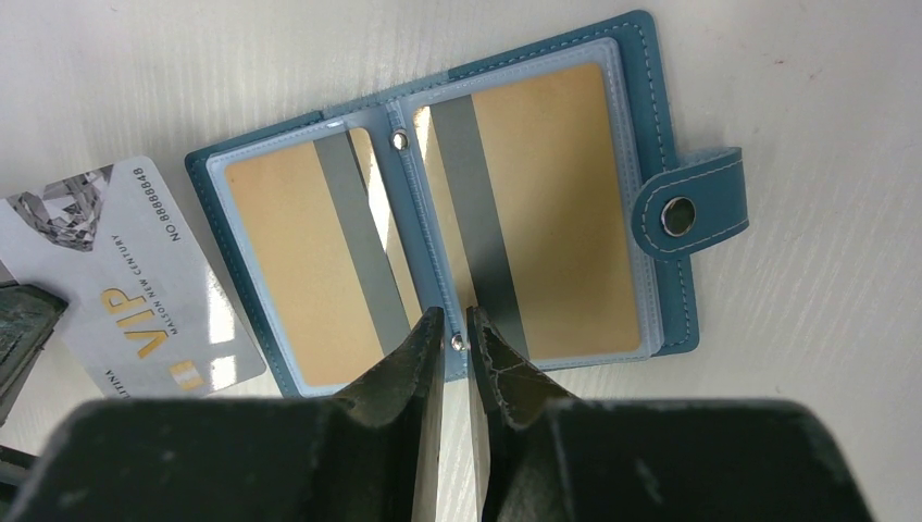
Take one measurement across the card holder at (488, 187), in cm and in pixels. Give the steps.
Physical size: about 17.2 cm
Opposite edges: (247, 311), (741, 156)
Apparent size = sqrt((741 - 247)^2 + (311 - 156)^2) = 518 px
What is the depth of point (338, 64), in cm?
14.9
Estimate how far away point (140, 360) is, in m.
0.165
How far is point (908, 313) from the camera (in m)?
0.138
